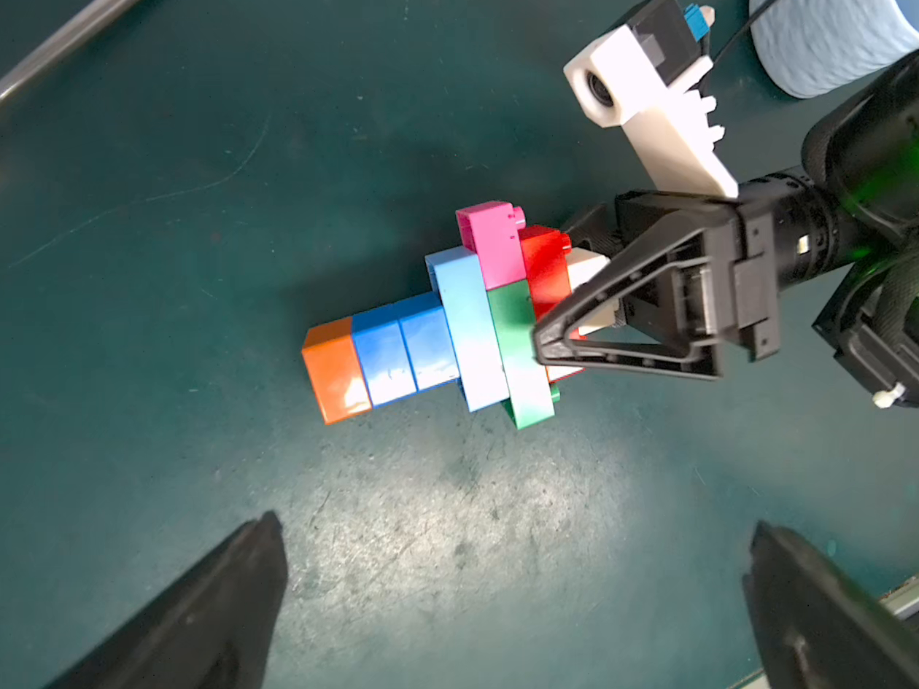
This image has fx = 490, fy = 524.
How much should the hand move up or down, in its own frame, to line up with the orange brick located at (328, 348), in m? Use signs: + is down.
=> 0.021
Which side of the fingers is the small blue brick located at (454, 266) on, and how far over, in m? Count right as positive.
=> -0.027
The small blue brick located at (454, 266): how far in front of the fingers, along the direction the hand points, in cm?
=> 12.2
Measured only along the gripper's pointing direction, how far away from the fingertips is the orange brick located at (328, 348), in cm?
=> 9.8
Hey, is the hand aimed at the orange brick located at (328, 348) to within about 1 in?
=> no
